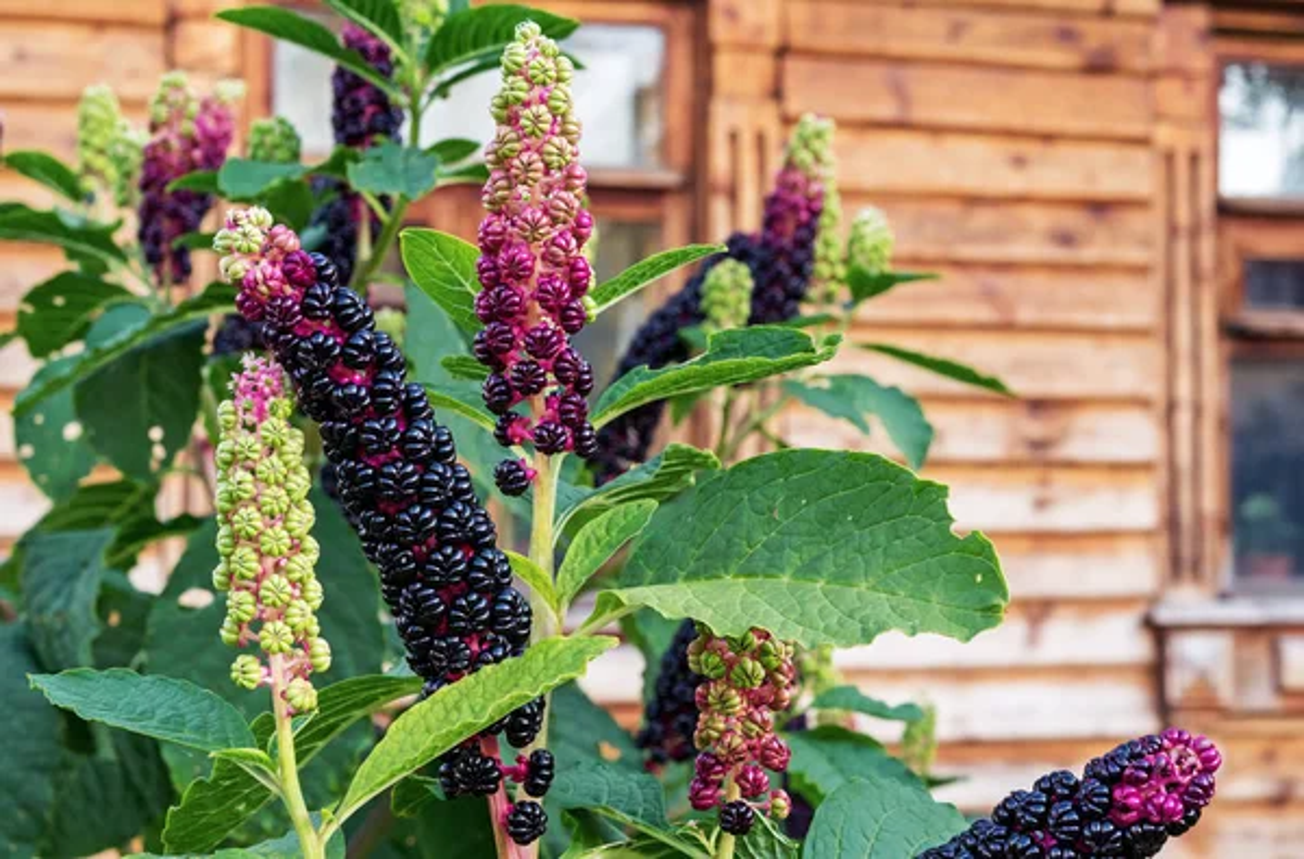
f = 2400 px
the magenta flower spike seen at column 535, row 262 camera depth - 54.8cm.
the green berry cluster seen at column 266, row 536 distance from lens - 51.1cm.
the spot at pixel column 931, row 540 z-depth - 54.3cm.
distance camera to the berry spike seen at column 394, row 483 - 52.1cm.
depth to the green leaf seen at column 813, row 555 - 55.8cm.
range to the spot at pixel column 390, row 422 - 52.1cm.
